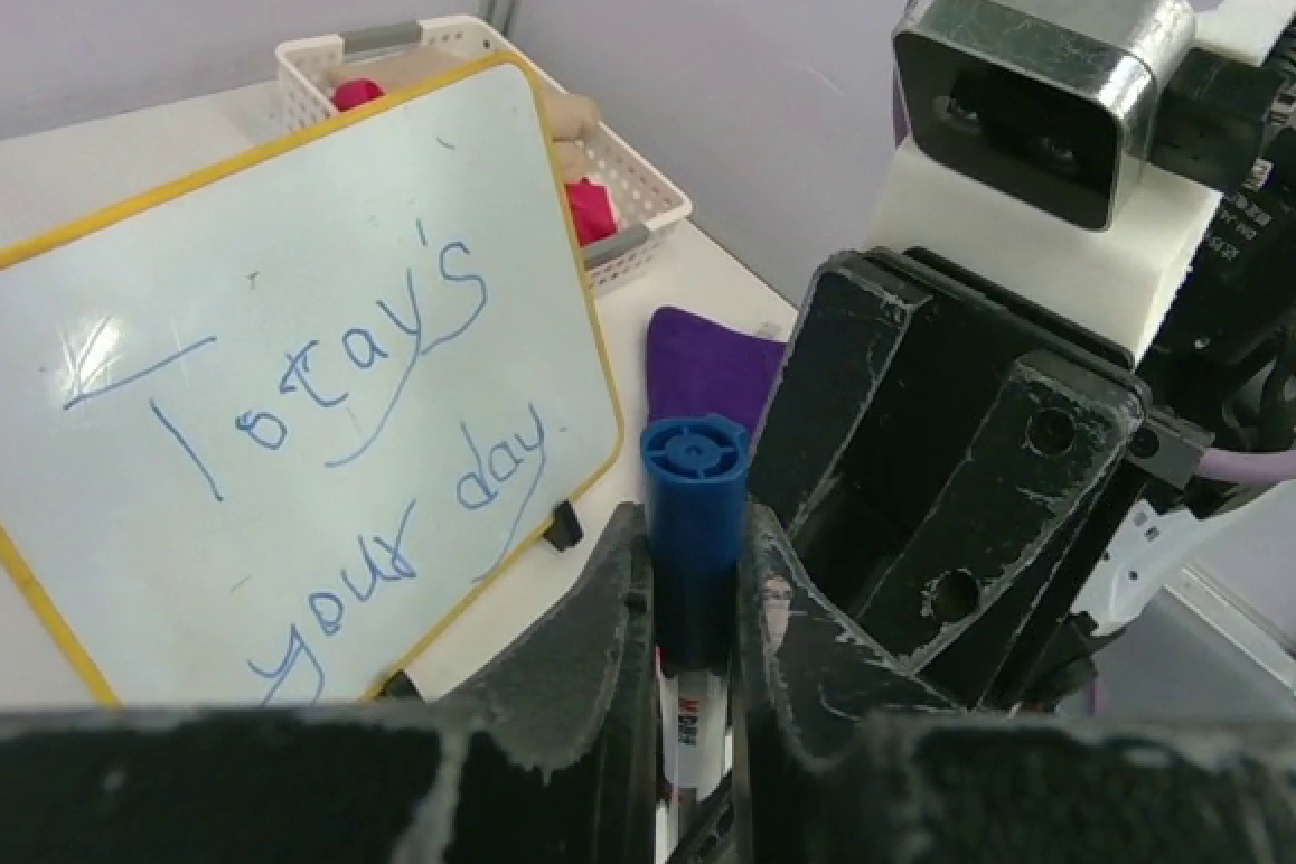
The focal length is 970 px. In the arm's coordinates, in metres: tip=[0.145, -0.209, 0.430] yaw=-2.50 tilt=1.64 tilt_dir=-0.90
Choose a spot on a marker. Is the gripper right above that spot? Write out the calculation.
Marker: at (692, 446)
Where the gripper would land: below the image
Gap right in the image ≈ -0.013 m
Gap up in the image ≈ -0.017 m (measured in the arm's xy plane; from this camera angle, the point appears above the landing spot)
Image right, in the arm's axes = (cos(yaw), sin(yaw)) = (cos(-2.50), sin(-2.50)) = (-0.801, -0.598)
Image up, in the arm's axes = (-sin(yaw), cos(yaw)) = (0.598, -0.801)
Move = gap right * image right + gap up * image up = -0.013 * (-0.801, -0.598) + (-0.017) * (0.598, -0.801) = (0.000, 0.021) m
Goal = tip + move = (0.145, -0.209) + (0.000, 0.021) = (0.145, -0.188) m
Length of the move = sqrt(0.000^2 + 0.021^2) = 0.021 m
Lined up (within 0.02 m)? 0.021 >= 0.02, so no
